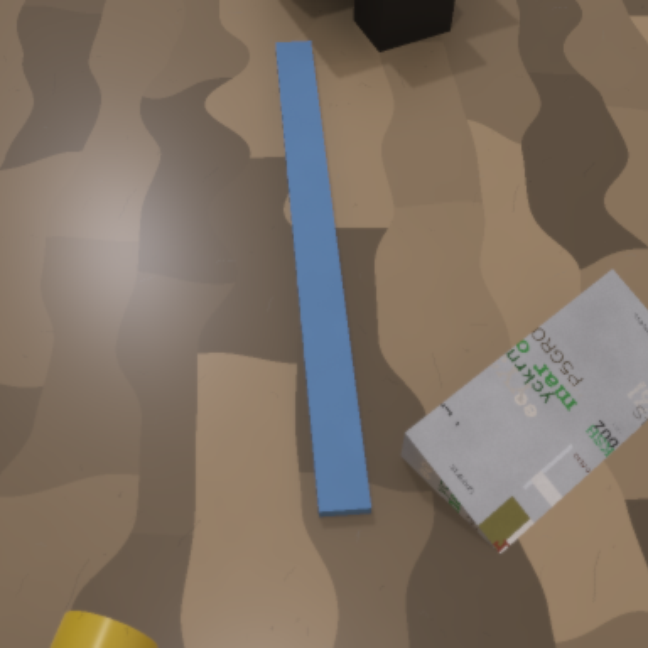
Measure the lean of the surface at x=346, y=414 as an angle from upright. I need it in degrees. 90 deg
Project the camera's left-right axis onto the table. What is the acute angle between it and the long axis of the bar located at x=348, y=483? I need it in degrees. 85 deg
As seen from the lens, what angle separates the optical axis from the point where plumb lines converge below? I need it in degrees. 36 deg
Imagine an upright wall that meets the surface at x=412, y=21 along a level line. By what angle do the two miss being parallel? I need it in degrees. 0 deg
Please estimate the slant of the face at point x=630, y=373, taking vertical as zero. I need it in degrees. 70 deg
